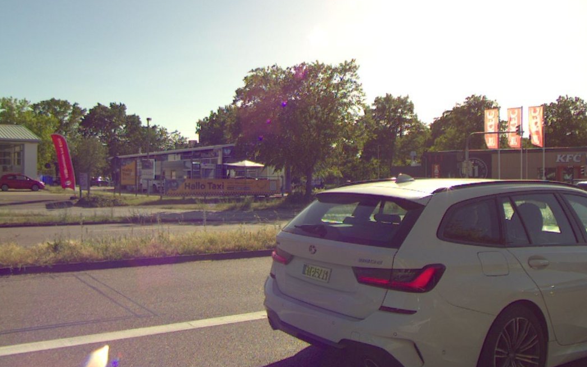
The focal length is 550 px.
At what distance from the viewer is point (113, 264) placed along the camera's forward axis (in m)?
8.40

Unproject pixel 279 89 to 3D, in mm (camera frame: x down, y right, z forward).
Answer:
(-5054, -808, 30848)

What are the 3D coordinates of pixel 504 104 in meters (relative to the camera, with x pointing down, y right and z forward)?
(-7.88, 21.54, 59.72)

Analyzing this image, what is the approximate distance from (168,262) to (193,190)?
25921 millimetres

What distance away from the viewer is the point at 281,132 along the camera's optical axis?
111 ft

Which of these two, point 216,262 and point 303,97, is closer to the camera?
point 216,262

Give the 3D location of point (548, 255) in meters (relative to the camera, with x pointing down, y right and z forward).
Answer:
(0.48, 1.78, 4.14)

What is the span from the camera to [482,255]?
12.3 feet

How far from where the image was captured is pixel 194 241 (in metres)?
9.75

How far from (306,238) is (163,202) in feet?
86.9

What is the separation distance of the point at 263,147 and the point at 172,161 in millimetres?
20734

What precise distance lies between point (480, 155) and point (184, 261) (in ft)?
248

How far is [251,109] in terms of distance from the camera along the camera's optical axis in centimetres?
3322

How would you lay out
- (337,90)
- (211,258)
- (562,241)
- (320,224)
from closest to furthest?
(320,224) < (562,241) < (211,258) < (337,90)

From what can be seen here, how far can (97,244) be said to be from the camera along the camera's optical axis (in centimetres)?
879

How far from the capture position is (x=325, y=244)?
12.4ft

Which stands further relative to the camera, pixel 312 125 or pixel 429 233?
pixel 312 125

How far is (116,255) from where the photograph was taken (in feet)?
28.3

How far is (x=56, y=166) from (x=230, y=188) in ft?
35.9

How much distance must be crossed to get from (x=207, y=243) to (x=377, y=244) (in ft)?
21.9

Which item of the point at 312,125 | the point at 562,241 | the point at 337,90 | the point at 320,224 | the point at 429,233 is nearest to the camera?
the point at 429,233

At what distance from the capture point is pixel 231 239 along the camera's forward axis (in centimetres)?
1023

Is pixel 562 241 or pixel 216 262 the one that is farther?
pixel 216 262
